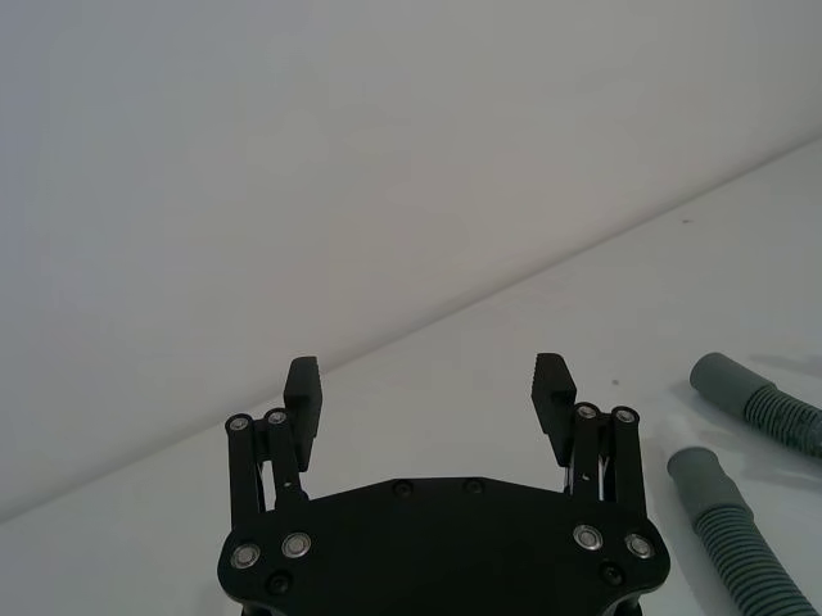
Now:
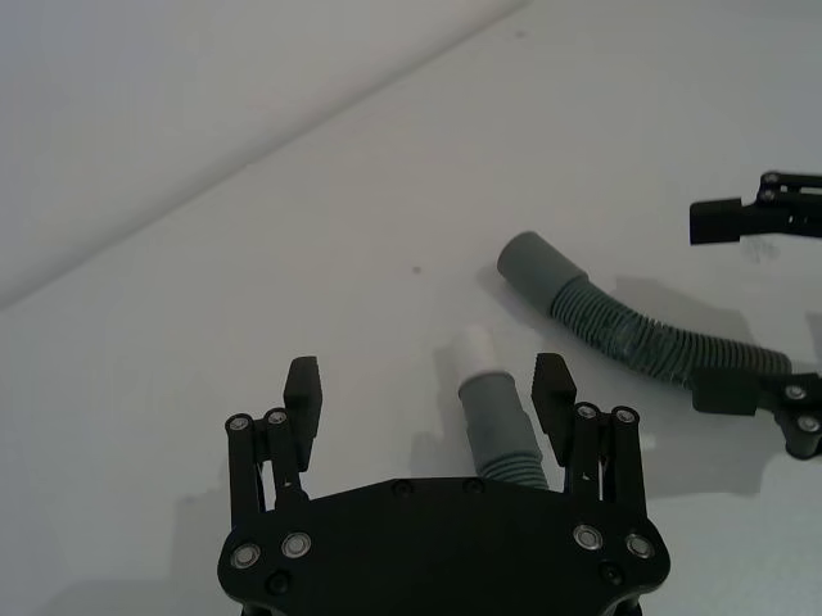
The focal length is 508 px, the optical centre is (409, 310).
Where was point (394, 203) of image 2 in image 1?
[590, 335]
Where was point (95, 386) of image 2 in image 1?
[358, 450]
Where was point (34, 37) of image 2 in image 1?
[362, 217]
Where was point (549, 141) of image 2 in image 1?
[722, 293]
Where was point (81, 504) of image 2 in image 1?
hidden
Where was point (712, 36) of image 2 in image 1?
out of view
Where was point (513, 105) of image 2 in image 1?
[685, 268]
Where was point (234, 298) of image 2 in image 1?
[462, 397]
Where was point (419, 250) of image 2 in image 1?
[615, 369]
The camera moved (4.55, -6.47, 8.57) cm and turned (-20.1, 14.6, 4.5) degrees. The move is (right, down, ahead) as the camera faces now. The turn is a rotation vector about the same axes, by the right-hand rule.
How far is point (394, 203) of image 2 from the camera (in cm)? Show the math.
In image 1: (590, 335)
Lens distortion: small
With the camera's turn undone = (590, 335) rotated by (20.1, -14.6, -4.5) degrees = (452, 145)
Shift in x = 452 - 394 = 58 px
Pixels from centre = 452 - 409 = 43 px
Depth = (focal length * move right - pixels from centre * move ahead) / shift = (508 * 4.55 - 43 * 8.57) / 58 = (2311.4 - 368.51) / 58 = 1942.89 / 58 = 33.5 cm
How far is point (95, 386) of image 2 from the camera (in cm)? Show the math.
In image 1: (358, 450)
Lens distortion: small
With the camera's turn undone = (358, 450) rotated by (20.1, -14.6, -4.5) degrees = (229, 279)
Shift in x = 229 - 95 = 134 px
Pixels from centre = 229 - 409 = -180 px
Depth = (focal length * move right - pixels from centre * move ahead) / shift = (508 * 4.55 - (-180) * 8.57) / 134 = (2311.4 - (-1542.6)) / 134 = 3854 / 134 = 28.8 cm
